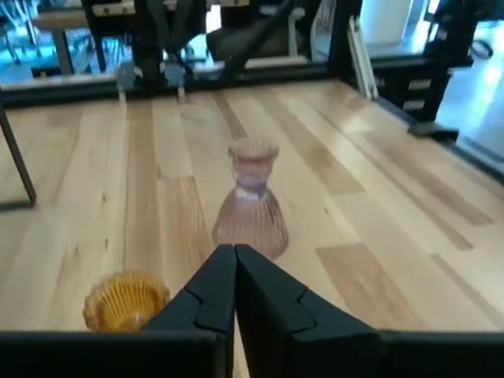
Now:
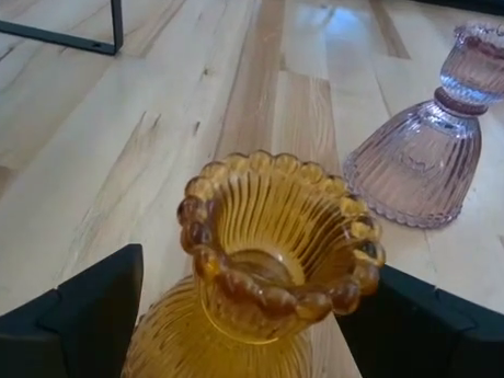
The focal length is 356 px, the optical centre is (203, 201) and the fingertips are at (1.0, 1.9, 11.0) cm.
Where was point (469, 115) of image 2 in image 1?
[260, 189]
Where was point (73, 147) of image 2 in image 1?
[22, 287]
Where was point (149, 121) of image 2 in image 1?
[71, 249]
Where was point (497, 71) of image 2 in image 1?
[255, 167]
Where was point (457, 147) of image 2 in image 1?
[262, 206]
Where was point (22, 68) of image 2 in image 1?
out of view
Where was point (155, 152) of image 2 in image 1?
[81, 271]
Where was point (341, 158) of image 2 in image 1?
[209, 231]
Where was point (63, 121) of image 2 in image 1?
[8, 272]
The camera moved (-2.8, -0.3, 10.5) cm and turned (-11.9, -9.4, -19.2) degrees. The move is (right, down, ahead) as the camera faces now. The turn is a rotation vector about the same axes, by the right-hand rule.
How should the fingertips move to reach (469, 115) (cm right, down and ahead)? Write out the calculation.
Match in image 1: (260, 189)
Lens distortion: small
With the camera's turn undone = (260, 189) rotated by (11.9, 9.4, 19.2) degrees = (337, 144)
Shift in x = 337 - 469 = -132 px
Pixels from centre = 337 - 203 = 134 px
Depth = (focal length × move right - pixels from centre × move ahead) / shift = (356 × (-2.8) - 134 × 10.5) / (-132) = (-996.8 - 1407) / (-132) = -2403.8 / (-132) = 18.2 cm
Right of the camera ≈ 13.8 cm
Down from the camera ≈ -4.5 cm
Offset = (right, down, depth) - fingertips = (13.8, -4.5, 18.2) - (1.0, 1.9, 11.0) = (12.8, -6.4, 7.2) cm
Between the fingers? no
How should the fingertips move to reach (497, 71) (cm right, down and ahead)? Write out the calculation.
Match in image 1: (255, 167)
Lens distortion: small
With the camera's turn undone = (255, 167) rotated by (11.9, 9.4, 19.2) degrees = (341, 119)
Shift in x = 341 - 497 = -156 px
Pixels from centre = 341 - 203 = 138 px
Depth = (focal length × move right - pixels from centre × move ahead) / shift = (356 × (-2.8) - 138 × 10.5) / (-156) = (-996.8 - 1449) / (-156) = -2445.8 / (-156) = 15.7 cm
Right of the camera ≈ 13.2 cm
Down from the camera ≈ -5.8 cm
Offset = (right, down, depth) - fingertips = (13.2, -5.8, 15.7) - (1.0, 1.9, 11.0) = (12.2, -7.7, 4.7) cm
Between the fingers? no
